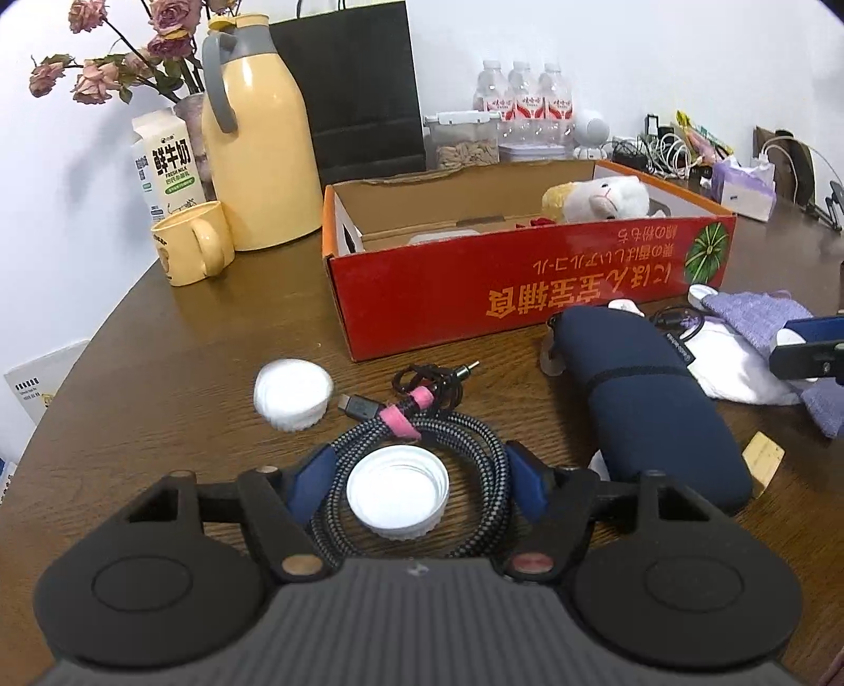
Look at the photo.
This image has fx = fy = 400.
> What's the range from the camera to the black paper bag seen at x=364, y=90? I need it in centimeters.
49.2
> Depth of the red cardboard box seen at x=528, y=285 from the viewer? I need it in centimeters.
23.5
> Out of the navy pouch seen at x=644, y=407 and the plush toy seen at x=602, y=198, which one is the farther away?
plush toy
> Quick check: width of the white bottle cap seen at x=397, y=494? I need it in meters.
0.040
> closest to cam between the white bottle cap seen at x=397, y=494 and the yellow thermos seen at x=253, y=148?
white bottle cap
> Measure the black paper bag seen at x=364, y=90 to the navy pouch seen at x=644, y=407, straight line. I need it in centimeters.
57.0
